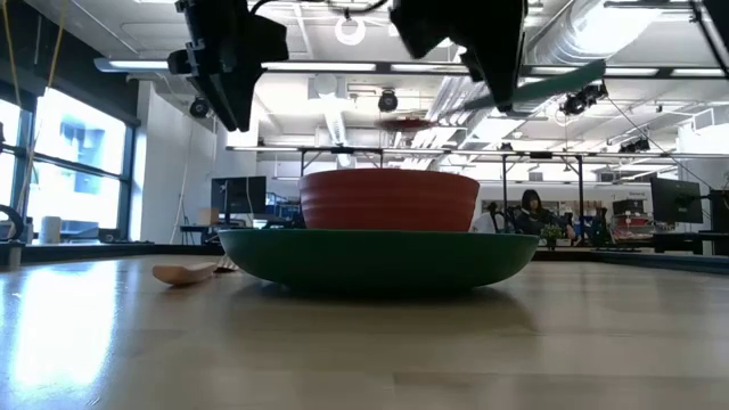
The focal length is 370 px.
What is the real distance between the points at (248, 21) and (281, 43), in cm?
7.2
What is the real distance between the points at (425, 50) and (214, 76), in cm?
22.4
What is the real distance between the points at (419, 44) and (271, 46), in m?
0.148
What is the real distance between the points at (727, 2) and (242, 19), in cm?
51.0
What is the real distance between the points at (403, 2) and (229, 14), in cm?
19.3
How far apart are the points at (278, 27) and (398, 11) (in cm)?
17.2
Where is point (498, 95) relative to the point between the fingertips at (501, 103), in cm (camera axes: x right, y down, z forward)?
-0.4, -0.6, -0.4
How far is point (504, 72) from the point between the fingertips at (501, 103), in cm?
2.5
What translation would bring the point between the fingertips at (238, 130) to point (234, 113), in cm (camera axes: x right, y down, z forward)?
0.6, -1.3, -3.3
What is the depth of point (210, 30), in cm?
39.3
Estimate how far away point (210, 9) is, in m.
0.387
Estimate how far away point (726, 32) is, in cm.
39.0
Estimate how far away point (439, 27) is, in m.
0.365
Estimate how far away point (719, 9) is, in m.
0.388
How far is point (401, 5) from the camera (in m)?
0.333
